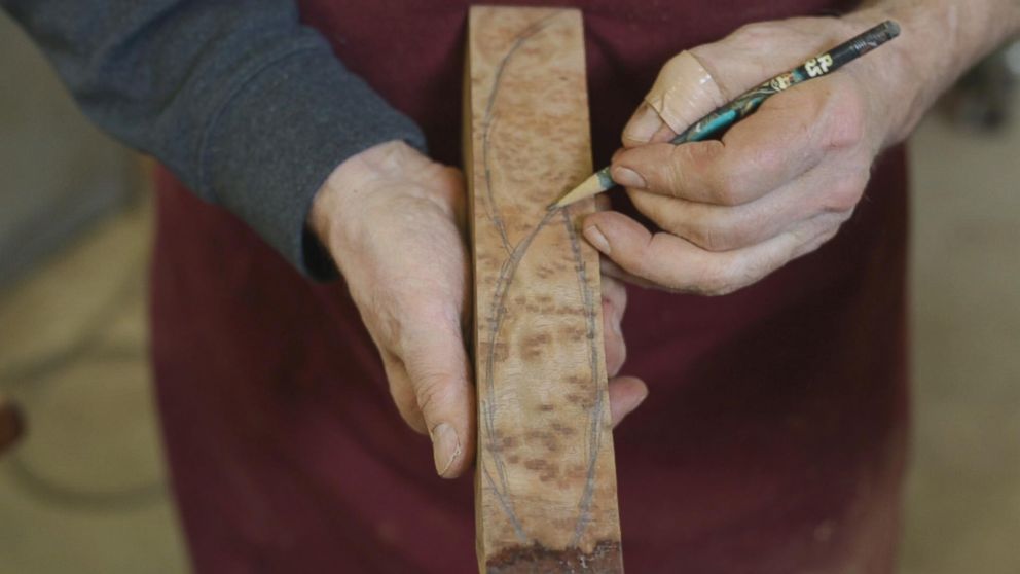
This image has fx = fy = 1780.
real distance pixel (888,402) to the pencil near (753,101) ... 26 cm
measured depth of the pencil near (753,101) ... 70 cm
closest between pixel (494,173) and pixel (875,440) ... pixel (494,173)
camera-to-pixel (246,396) distance ... 93 cm
pixel (888,402) depth estimate ... 90 cm
true distance pixel (494,173) to pixel (875,440) ... 28 cm
